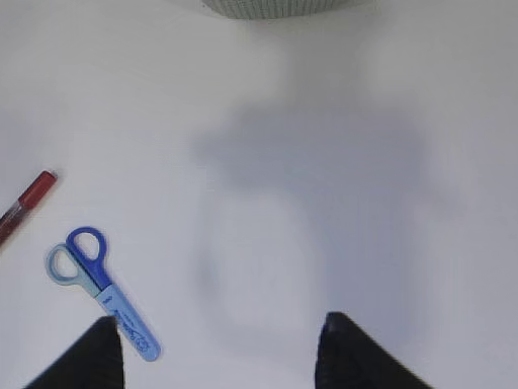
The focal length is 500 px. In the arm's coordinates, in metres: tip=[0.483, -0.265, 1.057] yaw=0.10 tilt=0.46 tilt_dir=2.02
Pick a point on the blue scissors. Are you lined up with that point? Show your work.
Blue scissors: at (103, 292)
Where the gripper would land: (267, 259)
Gap right in the image ≈ -0.130 m
Gap up in the image ≈ -0.027 m
Image right, in the arm's axes = (cos(yaw), sin(yaw)) = (cos(0.10), sin(0.10)) = (0.995, 0.100)
Image up, in the arm's axes = (-sin(yaw), cos(yaw)) = (-0.100, 0.995)
Move = gap right × image right + gap up × image up = -0.130 × (0.995, 0.100) + (-0.027) × (-0.100, 0.995) = (-0.127, -0.040) m
New position = tip + move = (0.483, -0.265) + (-0.127, -0.040) = (0.356, -0.305) m
Length of the move = √((-0.127)² + (-0.040)²) = 0.133 m
Lined up (within 0.02 m)? 0.133 ≥ 0.02, so no
